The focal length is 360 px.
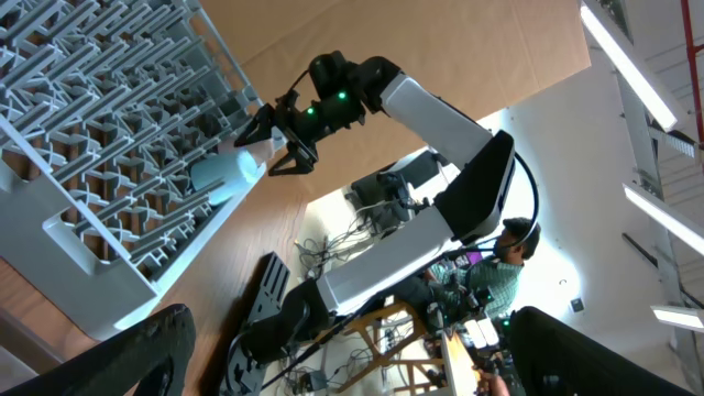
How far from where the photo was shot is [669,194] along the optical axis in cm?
307.2

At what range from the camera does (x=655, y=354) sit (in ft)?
13.192

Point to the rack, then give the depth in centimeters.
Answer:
(100, 132), 46.3 centimeters

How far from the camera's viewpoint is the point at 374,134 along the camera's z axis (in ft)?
3.137

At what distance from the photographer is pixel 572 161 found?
3.407 m

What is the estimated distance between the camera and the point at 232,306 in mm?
559

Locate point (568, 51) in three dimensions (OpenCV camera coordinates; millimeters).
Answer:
(502, -347, 832)

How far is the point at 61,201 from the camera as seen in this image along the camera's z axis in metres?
0.298

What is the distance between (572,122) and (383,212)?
1946mm

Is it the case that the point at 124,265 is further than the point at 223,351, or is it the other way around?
the point at 223,351

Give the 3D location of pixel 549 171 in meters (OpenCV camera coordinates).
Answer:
(1.891, -0.267, 3.455)

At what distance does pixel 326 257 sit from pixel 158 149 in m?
2.485

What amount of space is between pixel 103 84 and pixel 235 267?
0.332 meters

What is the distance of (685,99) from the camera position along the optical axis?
8.774 feet

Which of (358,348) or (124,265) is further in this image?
(358,348)

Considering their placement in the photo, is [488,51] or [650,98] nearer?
[488,51]

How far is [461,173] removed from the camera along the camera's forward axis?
1.427ft

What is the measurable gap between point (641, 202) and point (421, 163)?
6.570 ft
